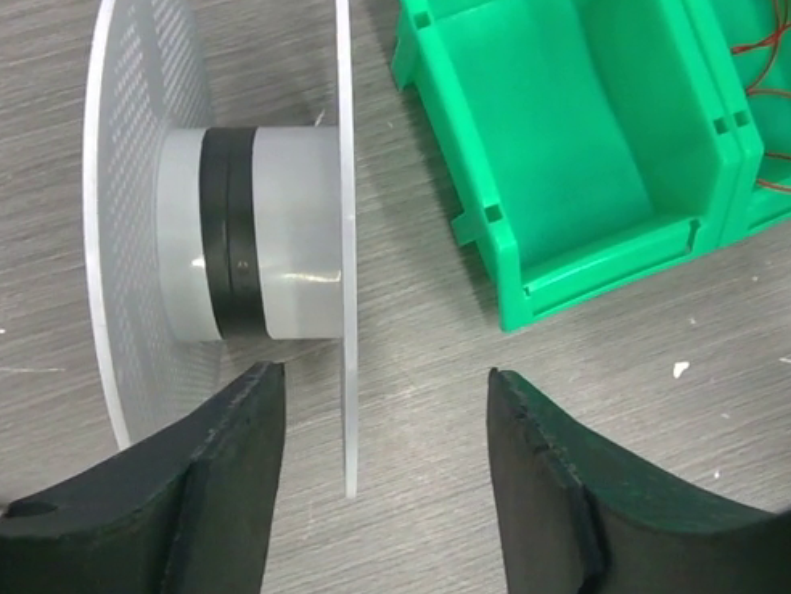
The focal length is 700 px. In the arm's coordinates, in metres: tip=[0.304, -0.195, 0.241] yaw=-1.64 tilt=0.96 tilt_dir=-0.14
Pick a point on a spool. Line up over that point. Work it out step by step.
Spool: pixel (217, 203)
Spot straight below the gripper: (344, 363)
Gap right in the image ≈ -0.048 m
Gap up in the image ≈ 0.055 m
Image right, in the arm's axes = (cos(yaw), sin(yaw)) = (cos(-1.64), sin(-1.64)) = (-0.069, -0.998)
Image up, in the arm's axes = (-sin(yaw), cos(yaw)) = (0.998, -0.069)
Move = gap right × image right + gap up × image up = -0.048 × (-0.069, -0.998) + 0.055 × (0.998, -0.069) = (0.058, 0.044) m
Goal = tip + move = (0.304, -0.195) + (0.058, 0.044) = (0.362, -0.151) m
Length of the move = √(0.058² + 0.044²) = 0.073 m
Lined up to begin with (within 0.02 m)? 0.073 ≥ 0.02, so no
